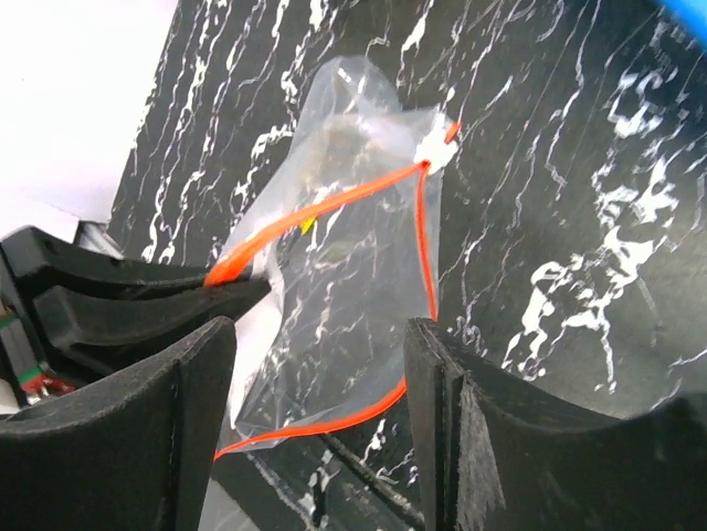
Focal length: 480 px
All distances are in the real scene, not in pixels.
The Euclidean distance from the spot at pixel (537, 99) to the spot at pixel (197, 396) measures 32.8 centimeters.
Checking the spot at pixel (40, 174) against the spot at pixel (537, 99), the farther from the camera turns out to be the spot at pixel (40, 174).
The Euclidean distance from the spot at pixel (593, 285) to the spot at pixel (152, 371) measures 29.4 centimeters.
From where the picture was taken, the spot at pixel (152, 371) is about 9.5 centimeters away.
